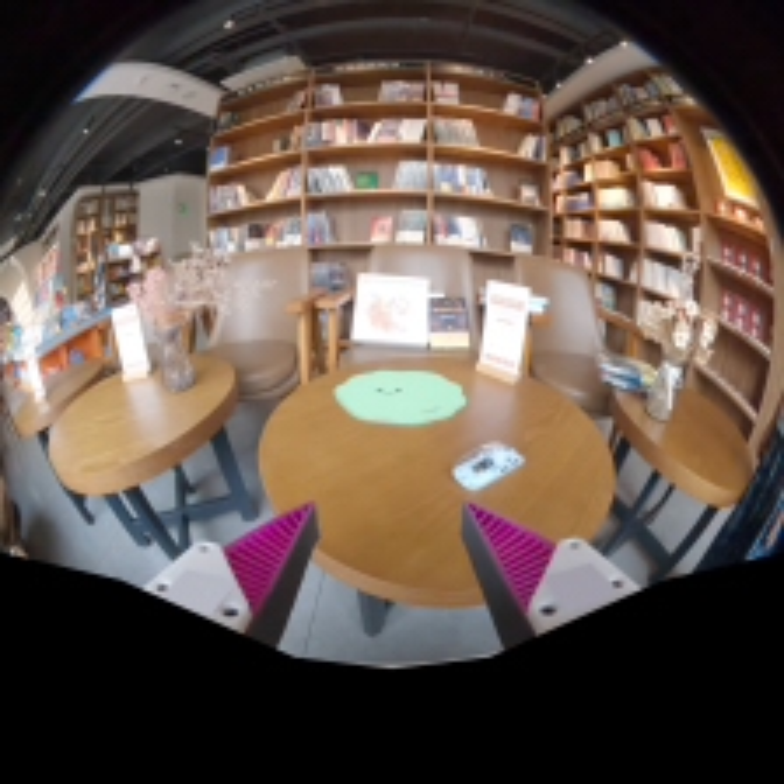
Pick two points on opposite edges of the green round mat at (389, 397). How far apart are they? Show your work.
True size ≈ 24.9 cm
Edges: (337, 397), (463, 397)
Apparent size = 463 − 337 = 126 px
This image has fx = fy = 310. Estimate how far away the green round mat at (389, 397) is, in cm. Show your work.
Distance from the camera = focal length × true size / apparent size = 310 × 24.9 / 126 = 61.3 cm
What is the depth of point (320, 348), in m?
1.387
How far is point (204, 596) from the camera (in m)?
0.063
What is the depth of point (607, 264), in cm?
231.7
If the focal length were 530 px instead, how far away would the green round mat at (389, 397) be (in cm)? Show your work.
Distance from the camera = focal length × true size / apparent size = 530 × 24.9 / 126 = 104.7 cm
